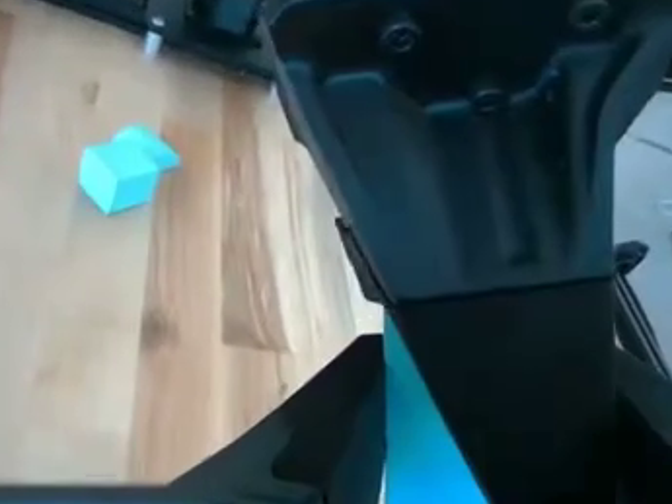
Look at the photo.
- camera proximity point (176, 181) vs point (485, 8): Point (485, 8)
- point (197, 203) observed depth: 432 mm
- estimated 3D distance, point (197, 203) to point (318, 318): 113 mm
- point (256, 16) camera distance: 536 mm
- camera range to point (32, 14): 492 mm
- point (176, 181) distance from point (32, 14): 184 mm
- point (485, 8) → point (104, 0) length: 517 mm
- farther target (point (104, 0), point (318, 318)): Point (104, 0)
